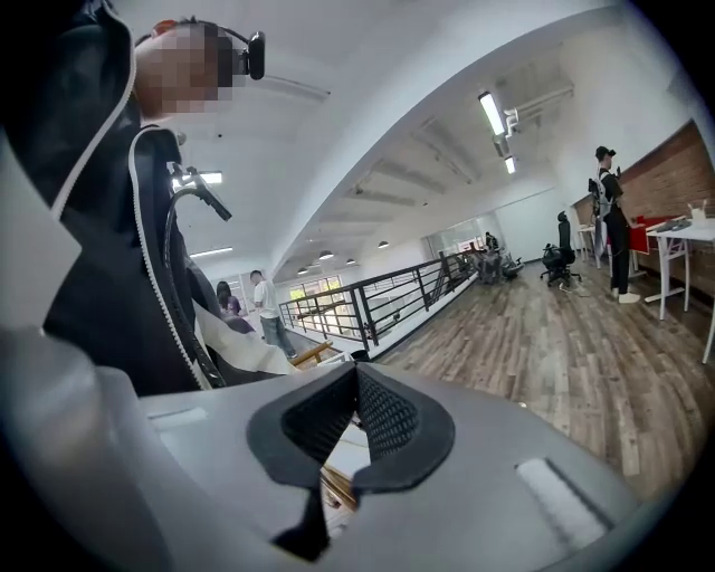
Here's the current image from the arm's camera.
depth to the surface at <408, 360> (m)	1.769
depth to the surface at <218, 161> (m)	2.031
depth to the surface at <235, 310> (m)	2.257
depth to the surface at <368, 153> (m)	1.354
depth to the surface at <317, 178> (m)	2.134
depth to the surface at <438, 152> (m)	3.137
